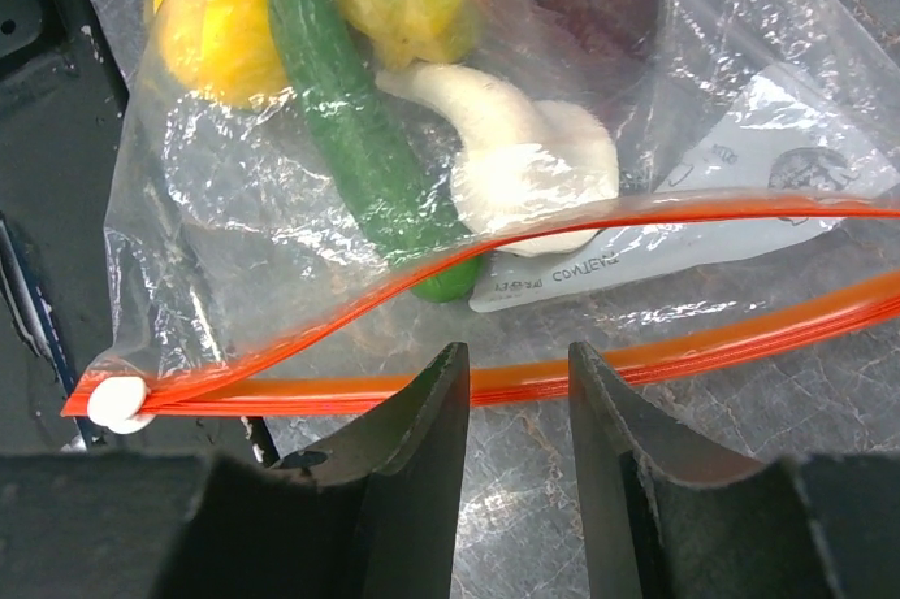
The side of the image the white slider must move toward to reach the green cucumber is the right.
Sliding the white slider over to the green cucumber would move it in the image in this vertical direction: up.
